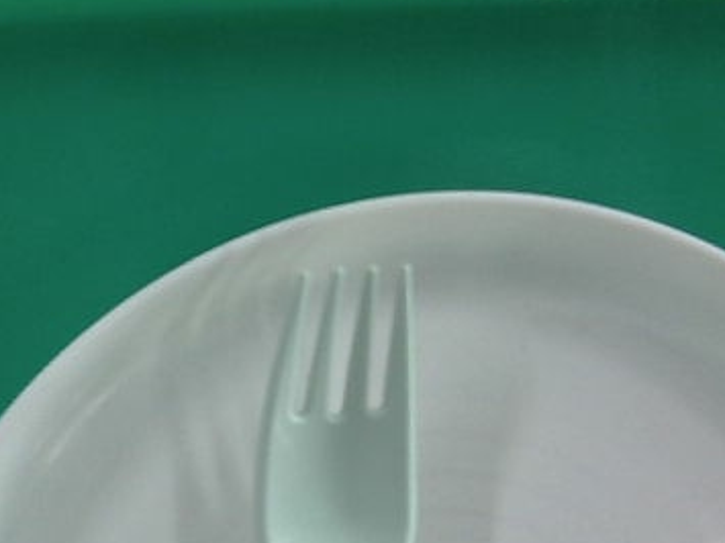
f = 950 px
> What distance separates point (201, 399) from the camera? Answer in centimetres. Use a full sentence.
The distance between the lens and point (201, 399) is 16.0cm.
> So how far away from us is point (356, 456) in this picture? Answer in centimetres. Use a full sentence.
The range from the camera to point (356, 456) is 15.9cm.
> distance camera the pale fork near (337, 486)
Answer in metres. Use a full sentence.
The depth of the pale fork near (337, 486) is 0.158m.
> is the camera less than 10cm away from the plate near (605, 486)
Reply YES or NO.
NO
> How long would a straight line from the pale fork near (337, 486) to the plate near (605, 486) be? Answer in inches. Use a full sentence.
Measured point to point, the pale fork near (337, 486) and the plate near (605, 486) are 2.0in apart.
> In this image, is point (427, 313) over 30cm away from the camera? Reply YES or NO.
NO
